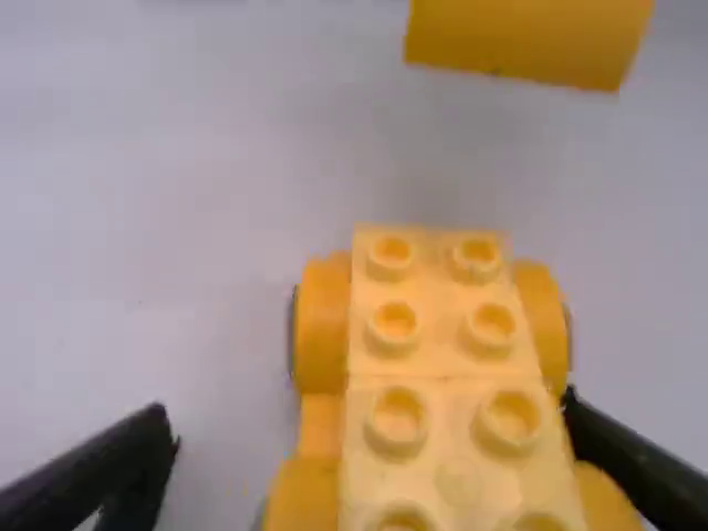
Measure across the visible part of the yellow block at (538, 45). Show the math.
Real size ≈ 3.7 cm
Edges: (406, 45), (638, 45)
Size in pixels = 638 - 406 = 232 px
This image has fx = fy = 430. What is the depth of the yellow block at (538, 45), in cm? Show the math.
Depth = focal length × real size / size in pixels = 430 × 3.7 / 232 = 6.9 cm
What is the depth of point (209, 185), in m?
0.171
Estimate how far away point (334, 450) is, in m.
0.077
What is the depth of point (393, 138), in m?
0.194
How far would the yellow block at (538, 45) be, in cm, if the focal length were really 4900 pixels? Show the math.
Depth = focal length × real size / size in pixels = 4900 × 3.7 / 232 = 78.1 cm
